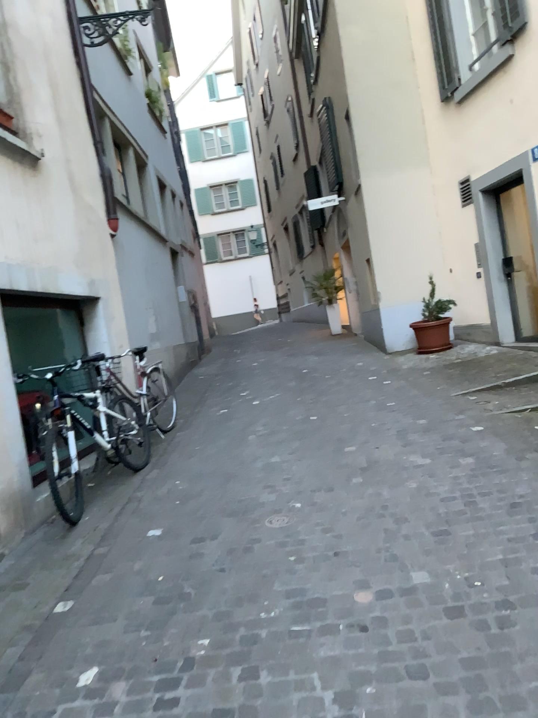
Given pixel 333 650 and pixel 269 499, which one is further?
pixel 269 499

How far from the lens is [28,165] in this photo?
14.7ft

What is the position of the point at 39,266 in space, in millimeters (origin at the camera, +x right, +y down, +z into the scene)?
(-1719, -637, 4504)

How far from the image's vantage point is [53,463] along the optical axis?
12.6ft

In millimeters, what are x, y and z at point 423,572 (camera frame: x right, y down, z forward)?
(701, 995, 2699)

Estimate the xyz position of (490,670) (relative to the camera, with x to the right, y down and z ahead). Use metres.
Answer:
(0.75, 1.08, 2.02)

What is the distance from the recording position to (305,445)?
494 centimetres

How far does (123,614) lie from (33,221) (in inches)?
118

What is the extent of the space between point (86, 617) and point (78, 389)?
6.24 ft

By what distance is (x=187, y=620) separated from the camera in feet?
8.49

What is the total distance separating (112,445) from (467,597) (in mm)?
3137

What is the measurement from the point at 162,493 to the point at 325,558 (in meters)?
1.69

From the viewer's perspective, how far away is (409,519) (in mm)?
3260

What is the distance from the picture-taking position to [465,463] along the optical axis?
13.1 feet

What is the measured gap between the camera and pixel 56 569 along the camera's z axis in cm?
328

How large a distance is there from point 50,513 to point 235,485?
1253 millimetres

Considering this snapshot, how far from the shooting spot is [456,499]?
3.42 metres

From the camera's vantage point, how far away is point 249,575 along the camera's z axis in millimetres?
2898

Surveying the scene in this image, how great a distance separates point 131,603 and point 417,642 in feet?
4.36
